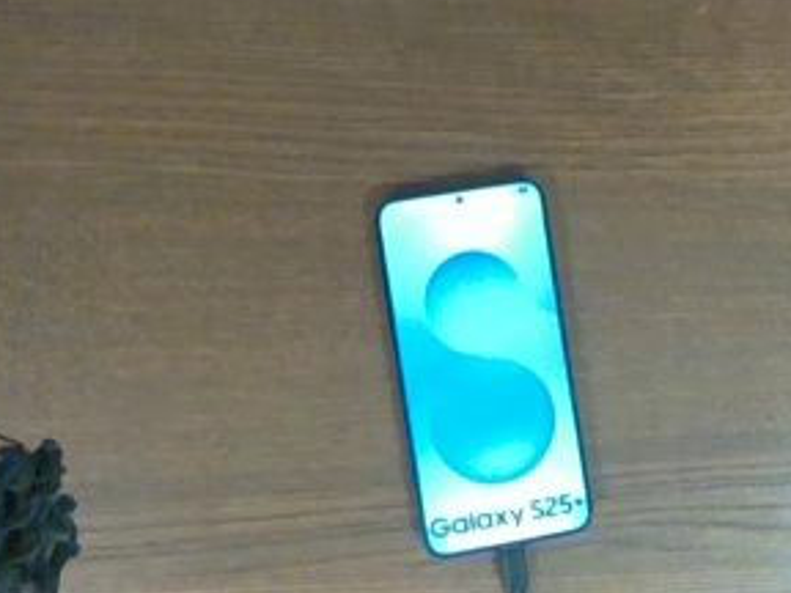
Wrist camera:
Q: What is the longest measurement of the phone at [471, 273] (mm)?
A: 157
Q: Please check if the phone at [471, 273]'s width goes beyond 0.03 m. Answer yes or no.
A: Yes
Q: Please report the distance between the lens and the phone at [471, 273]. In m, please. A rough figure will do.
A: 0.39
